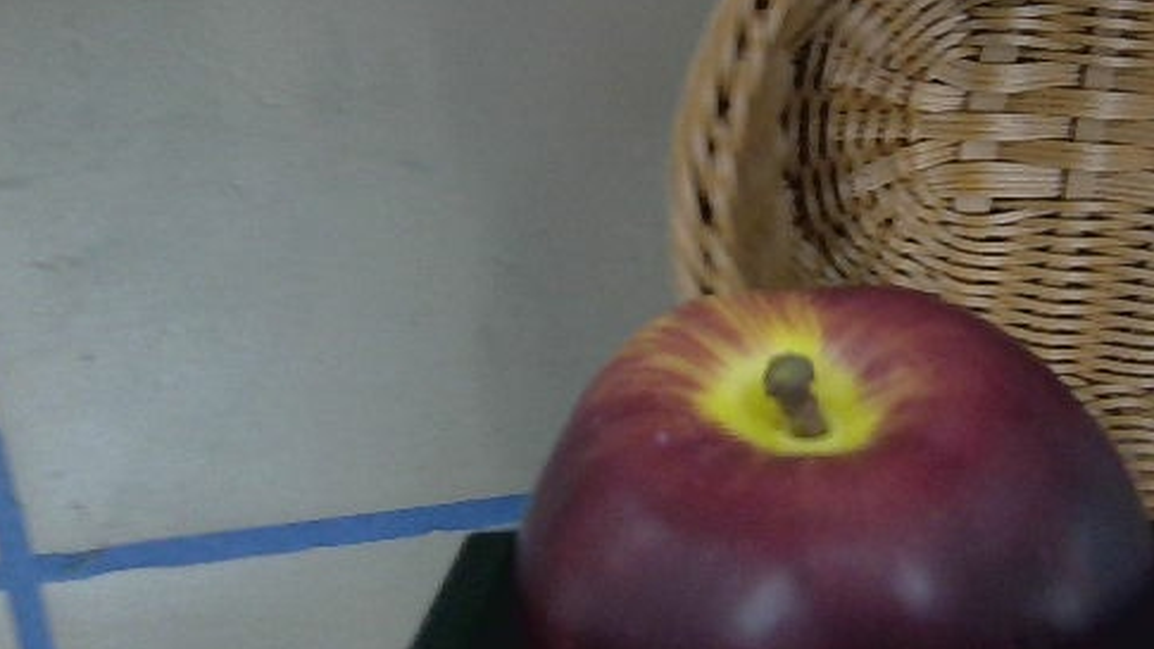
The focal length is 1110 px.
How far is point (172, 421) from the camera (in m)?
0.320
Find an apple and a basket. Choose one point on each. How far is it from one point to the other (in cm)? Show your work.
Apple: pixel (824, 507), depth ≈ 12.1 cm
Basket: pixel (1074, 53), depth ≈ 33.1 cm
Offset in the image plane ≈ 11.5 cm
Depth offset = 33.1 - 12.1 = 21.0 cm
Straight-line distance = √(offset in the image plane² + depth offset²) = √(11.5² + 21.0²) = 23.9 cm
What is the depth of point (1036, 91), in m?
0.332
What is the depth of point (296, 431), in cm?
32.7
